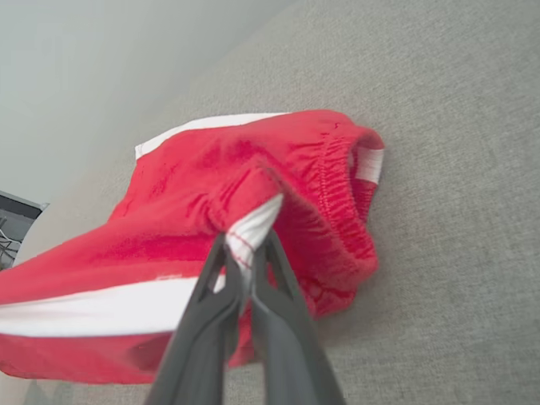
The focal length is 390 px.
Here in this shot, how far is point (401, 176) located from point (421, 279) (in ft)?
0.18

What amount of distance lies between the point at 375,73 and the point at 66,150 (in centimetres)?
81.9

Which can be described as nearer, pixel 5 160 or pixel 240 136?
pixel 240 136

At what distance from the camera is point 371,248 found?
0.18 metres

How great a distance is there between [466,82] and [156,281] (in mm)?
171

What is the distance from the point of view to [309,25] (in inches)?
12.40

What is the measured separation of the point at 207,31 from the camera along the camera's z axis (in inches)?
25.50

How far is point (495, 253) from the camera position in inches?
6.11

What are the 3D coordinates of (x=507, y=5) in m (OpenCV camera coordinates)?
(0.116, -0.096, 0.199)

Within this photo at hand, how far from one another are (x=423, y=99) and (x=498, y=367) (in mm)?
130

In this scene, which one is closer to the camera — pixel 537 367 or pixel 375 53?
pixel 537 367

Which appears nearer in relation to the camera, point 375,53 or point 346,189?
point 346,189

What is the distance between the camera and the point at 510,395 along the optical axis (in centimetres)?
13.3

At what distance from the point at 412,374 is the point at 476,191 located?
80mm

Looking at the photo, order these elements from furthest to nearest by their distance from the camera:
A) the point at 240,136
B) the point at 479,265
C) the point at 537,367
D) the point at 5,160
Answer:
the point at 5,160 → the point at 240,136 → the point at 479,265 → the point at 537,367

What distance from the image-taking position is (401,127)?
0.21 m

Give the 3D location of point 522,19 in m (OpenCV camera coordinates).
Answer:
(0.118, -0.086, 0.190)

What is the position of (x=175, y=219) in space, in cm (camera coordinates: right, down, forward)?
(-3.1, 0.5, 12.5)

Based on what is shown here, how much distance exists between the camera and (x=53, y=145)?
33.49 inches

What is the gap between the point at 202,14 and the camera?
0.62 metres

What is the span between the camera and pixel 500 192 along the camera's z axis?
165mm

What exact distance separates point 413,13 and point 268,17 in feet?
1.45

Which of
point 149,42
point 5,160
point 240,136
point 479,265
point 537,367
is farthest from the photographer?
point 5,160
